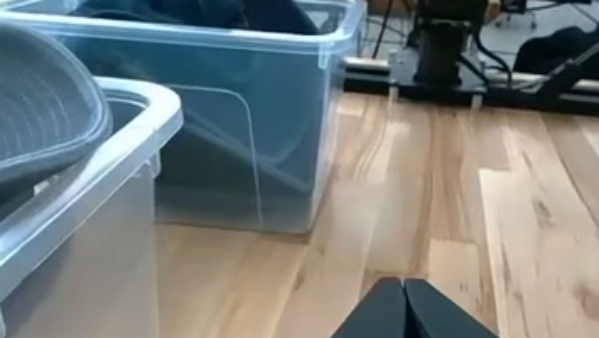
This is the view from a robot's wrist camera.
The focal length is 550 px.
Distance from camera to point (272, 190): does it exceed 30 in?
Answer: no
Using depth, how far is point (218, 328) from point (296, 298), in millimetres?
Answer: That's roughly 51 mm.
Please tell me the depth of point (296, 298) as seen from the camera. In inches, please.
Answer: Roughly 13.3 in from the viewpoint.
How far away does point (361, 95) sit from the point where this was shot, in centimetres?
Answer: It's 68.5 cm away.
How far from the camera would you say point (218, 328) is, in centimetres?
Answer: I'd say 31.4 cm.
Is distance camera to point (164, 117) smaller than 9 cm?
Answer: no
